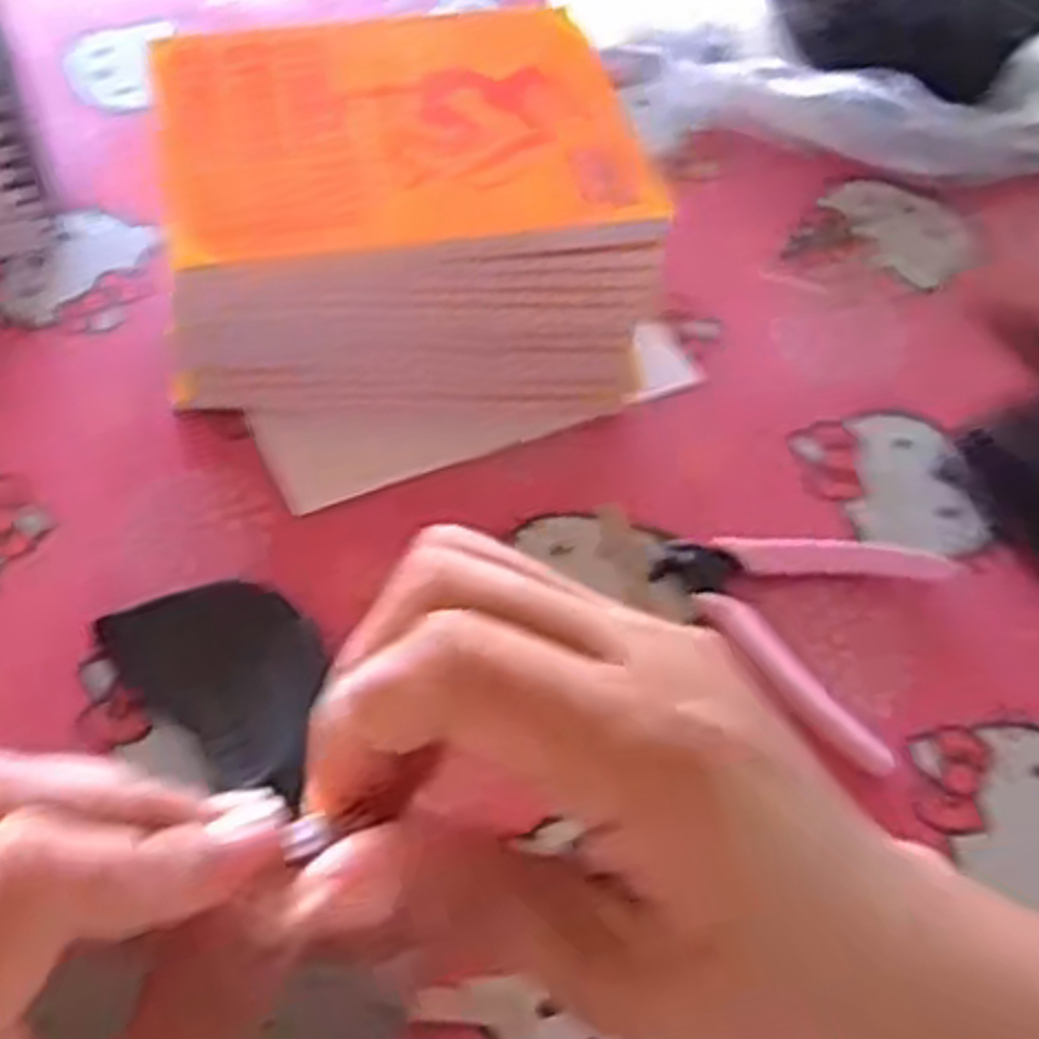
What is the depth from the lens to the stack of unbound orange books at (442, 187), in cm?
57.9
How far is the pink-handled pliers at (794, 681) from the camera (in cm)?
51.6
